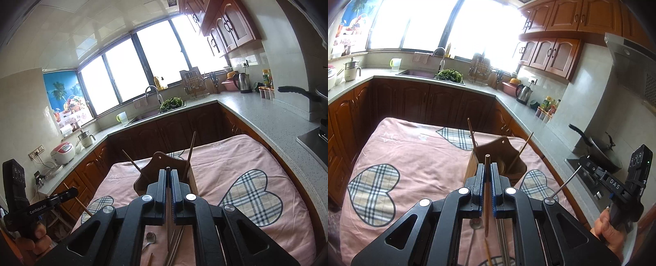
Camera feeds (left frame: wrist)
[request] Estimate how far the grey counter located at (x=266, y=116) lies from point (x=140, y=149) in the physical scene. [mm] Roughly is fine. Return JSON.
[reply] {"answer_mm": 1397}
[request] Depth estimate for the spoon located at (x=150, y=237), please. [mm] Roughly is fine. Return JSON.
[reply] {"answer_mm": 268}
[request] I'm trying to tell which is farther from the camera, the grey counter located at (x=266, y=116) or point (x=199, y=64). Return JSON.
[reply] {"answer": "point (x=199, y=64)"}
[request] Please report the distance between the lens and the wooden utensil holder located at (x=164, y=163). [mm] Roughly is fine. Return JSON.
[reply] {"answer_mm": 322}
[request] is point (x=108, y=96) behind point (x=65, y=94) depth-wise
Return JSON.
[reply] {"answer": true}
[request] At what distance from the camera does point (x=140, y=149) appear, in mm? Roughly is fine. Return JSON.
[reply] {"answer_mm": 1581}
